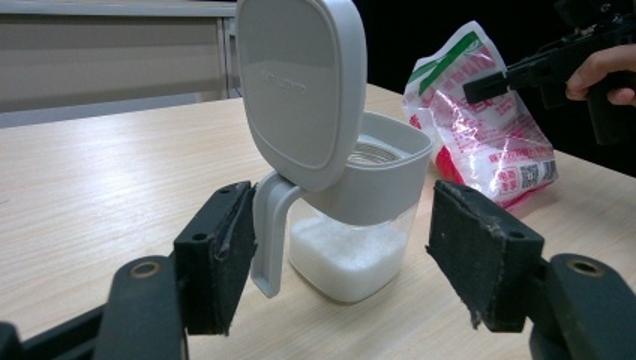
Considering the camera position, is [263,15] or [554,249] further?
[554,249]

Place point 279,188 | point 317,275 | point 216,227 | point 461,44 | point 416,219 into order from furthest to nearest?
1. point 461,44
2. point 416,219
3. point 317,275
4. point 279,188
5. point 216,227

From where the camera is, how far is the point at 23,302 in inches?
7.77

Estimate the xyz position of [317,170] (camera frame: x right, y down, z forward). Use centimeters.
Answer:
(-0.1, -0.4, 14.2)

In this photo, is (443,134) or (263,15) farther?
(443,134)

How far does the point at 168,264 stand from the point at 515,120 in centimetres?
36.2

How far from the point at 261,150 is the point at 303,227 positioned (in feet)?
0.202

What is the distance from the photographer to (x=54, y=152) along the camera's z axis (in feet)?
1.174

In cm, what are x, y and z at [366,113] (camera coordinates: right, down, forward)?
(3.3, -4.5, 22.1)

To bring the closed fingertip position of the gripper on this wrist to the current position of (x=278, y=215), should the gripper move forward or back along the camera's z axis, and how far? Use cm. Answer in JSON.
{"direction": "forward", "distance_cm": 4.6}

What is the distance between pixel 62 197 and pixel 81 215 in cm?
3.9

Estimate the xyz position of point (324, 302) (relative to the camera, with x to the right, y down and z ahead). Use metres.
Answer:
(0.004, 0.080, 0.212)

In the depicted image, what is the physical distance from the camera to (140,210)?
0.926 feet

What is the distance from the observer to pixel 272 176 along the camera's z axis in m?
0.169

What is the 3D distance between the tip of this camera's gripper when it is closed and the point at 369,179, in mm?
51

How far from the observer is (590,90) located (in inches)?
11.91

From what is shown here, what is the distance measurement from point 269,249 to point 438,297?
0.411 feet

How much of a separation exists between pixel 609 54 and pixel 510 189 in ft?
0.440

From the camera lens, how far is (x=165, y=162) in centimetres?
35.7

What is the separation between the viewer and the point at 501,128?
1.086 feet

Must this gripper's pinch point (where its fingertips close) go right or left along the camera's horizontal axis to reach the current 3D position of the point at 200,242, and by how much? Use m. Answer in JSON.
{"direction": "left", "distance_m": 0.035}

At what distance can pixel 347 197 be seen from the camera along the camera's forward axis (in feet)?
0.545

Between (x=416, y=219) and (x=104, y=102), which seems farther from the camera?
(x=104, y=102)

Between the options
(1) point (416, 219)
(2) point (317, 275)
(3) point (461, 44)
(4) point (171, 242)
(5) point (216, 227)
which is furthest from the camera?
(3) point (461, 44)

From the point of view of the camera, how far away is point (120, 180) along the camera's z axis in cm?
32.0

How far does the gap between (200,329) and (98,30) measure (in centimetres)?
164.4

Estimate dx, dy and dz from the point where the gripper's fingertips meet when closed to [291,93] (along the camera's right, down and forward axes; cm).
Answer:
(-2.1, -4.4, 2.3)
